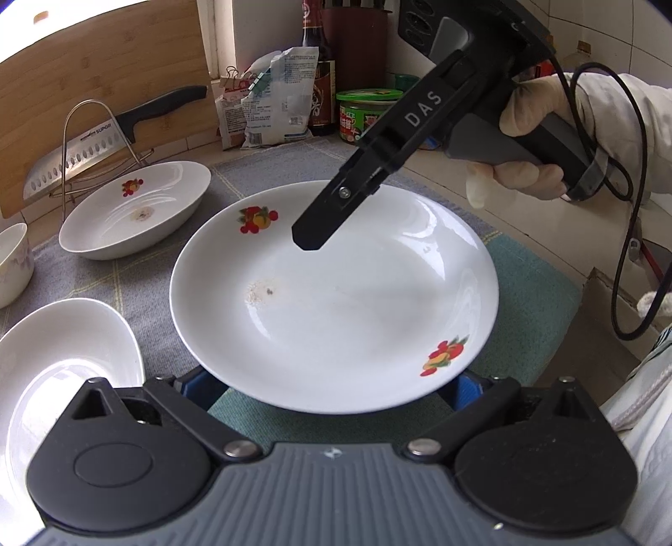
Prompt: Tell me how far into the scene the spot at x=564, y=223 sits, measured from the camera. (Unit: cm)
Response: It's roughly 29.7 centimetres from the lens.

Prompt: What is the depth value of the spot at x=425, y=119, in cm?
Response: 9.8 centimetres from the camera.

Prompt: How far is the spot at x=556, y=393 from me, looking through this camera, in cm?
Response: Looks like 7.2 centimetres.

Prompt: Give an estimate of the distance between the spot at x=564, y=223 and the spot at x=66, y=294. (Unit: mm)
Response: Best guess: 536 millimetres.

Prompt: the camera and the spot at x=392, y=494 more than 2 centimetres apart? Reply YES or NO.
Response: YES

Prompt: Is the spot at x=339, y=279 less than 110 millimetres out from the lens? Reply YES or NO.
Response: NO

